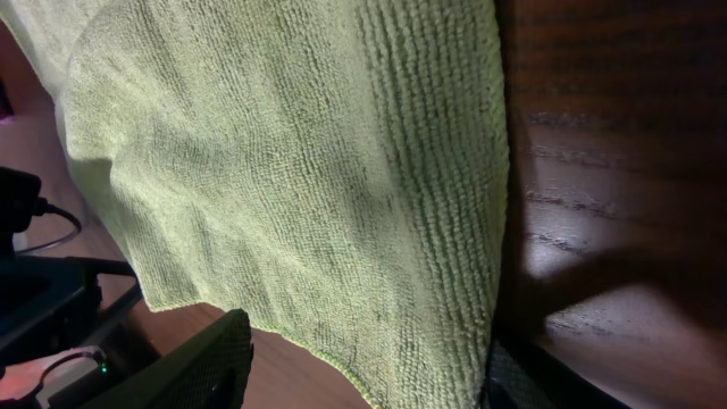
In which lateral direction, left or right, does the cloth seen at x=281, y=126 sit relative to the gripper?
Left.
how much further forward from the jaw tips to the cloth seen at x=281, y=126
Report lengths in cm. Round it.
About 4 cm.
Tell me whether the cloth seen at x=281, y=126 is above or below the gripper axis in the wrist view, and how far. Report lengths in cm. Round it.
5 cm up.
